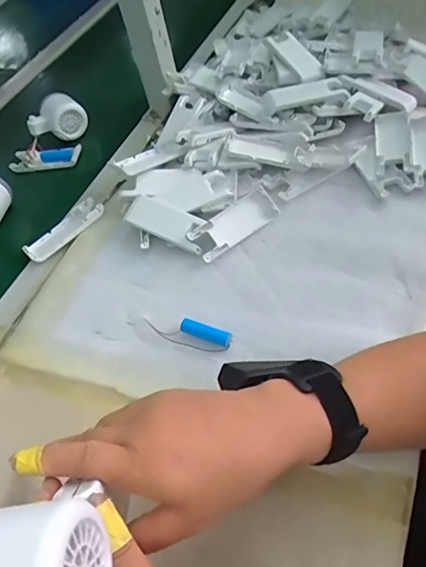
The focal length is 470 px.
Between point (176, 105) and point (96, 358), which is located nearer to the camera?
point (96, 358)

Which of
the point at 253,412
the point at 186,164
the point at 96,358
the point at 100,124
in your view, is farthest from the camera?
the point at 100,124

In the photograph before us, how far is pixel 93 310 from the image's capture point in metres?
0.50

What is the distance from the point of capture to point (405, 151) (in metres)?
0.55

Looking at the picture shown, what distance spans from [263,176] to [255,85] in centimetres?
14.5

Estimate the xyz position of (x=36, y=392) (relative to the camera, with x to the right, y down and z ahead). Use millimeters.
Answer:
(-168, 104, 446)

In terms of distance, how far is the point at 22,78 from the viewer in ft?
2.73

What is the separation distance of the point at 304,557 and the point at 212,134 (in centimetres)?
44.9

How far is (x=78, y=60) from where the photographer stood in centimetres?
113.8

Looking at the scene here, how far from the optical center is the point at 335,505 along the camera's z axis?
35.9 cm

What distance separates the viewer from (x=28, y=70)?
33.43 inches

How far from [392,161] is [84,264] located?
372 mm

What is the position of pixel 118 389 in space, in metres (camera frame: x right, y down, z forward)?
(-0.089, 0.099, 0.440)

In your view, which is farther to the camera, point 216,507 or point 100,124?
point 100,124

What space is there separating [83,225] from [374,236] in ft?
1.09

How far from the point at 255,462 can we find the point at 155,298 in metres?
0.26

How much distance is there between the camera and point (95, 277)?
20.42 inches

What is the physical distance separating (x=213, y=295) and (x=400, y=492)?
24.2cm

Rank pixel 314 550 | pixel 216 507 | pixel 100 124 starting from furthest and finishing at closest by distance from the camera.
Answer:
pixel 100 124 → pixel 314 550 → pixel 216 507

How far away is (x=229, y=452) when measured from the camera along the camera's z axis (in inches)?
10.46

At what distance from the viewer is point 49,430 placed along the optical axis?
0.42 meters

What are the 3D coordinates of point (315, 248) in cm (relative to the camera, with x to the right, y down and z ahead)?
(11.1, -3.8, 51.3)

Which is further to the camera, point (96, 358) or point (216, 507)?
point (96, 358)
